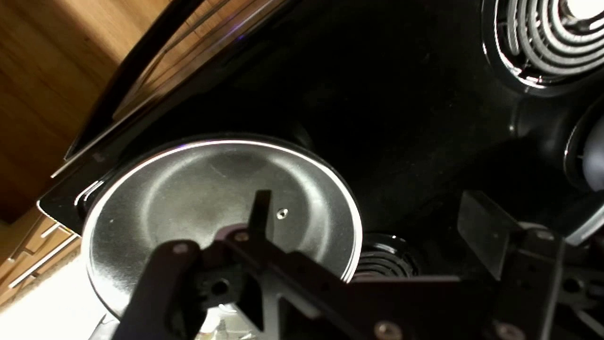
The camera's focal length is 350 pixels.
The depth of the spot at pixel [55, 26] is 1.001 m.
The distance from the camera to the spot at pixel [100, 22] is 1.014 m.
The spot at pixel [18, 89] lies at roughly 1.057 m from the camera.
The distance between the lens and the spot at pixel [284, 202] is 0.389 m.
